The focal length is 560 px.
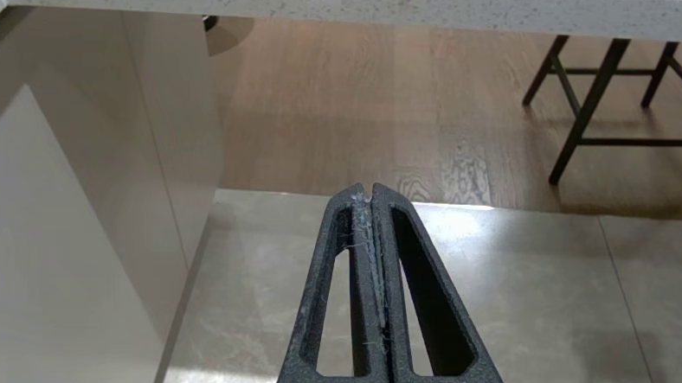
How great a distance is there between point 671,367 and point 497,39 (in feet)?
4.499

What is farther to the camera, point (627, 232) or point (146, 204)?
point (627, 232)

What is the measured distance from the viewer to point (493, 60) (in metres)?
2.055

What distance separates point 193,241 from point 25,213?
0.636m

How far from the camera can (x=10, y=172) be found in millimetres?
526

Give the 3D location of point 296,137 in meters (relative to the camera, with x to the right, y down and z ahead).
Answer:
(-0.135, -0.160, 1.698)

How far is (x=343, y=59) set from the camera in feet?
6.673

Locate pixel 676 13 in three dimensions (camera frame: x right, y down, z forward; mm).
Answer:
(257, -136, 448)

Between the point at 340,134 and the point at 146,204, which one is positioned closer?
the point at 146,204

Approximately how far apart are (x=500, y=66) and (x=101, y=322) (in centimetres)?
168.8

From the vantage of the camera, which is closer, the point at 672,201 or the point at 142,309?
the point at 142,309

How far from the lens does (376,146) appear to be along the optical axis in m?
1.673

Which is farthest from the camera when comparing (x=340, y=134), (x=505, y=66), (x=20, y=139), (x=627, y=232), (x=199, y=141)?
(x=505, y=66)

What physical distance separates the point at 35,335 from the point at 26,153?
0.640 ft

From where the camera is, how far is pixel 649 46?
86.86 inches

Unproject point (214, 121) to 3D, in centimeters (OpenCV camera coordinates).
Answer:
(-29.1, -15.8, 128.9)

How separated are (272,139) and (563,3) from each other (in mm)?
1290

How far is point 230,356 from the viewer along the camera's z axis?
1.144m

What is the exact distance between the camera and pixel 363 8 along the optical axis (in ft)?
1.504

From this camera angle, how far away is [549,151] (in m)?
1.682

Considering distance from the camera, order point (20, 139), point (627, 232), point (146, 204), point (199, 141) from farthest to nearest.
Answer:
1. point (627, 232)
2. point (199, 141)
3. point (146, 204)
4. point (20, 139)

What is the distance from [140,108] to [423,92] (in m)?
1.210

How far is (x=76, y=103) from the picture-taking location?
642 mm
